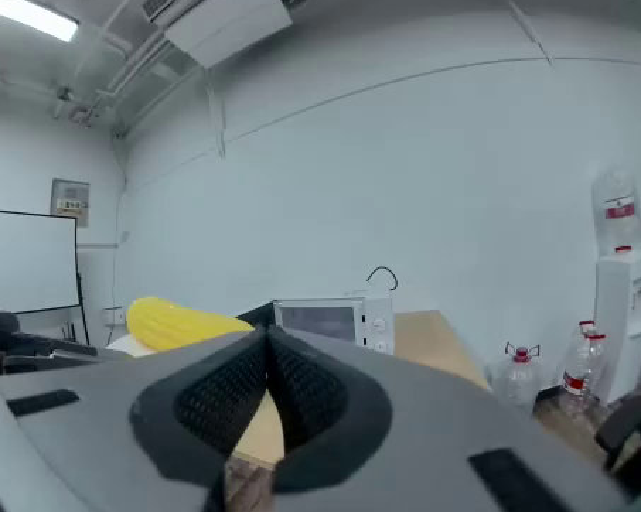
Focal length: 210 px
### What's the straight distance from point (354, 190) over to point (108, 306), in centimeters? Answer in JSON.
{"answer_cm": 274.4}

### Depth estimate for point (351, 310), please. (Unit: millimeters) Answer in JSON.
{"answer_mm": 716}

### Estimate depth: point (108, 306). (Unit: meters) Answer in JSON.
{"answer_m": 1.664}

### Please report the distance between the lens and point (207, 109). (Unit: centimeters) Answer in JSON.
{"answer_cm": 143.0}

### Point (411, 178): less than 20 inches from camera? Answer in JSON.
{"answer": false}

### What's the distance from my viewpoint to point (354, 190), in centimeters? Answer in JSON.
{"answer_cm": 118.1}

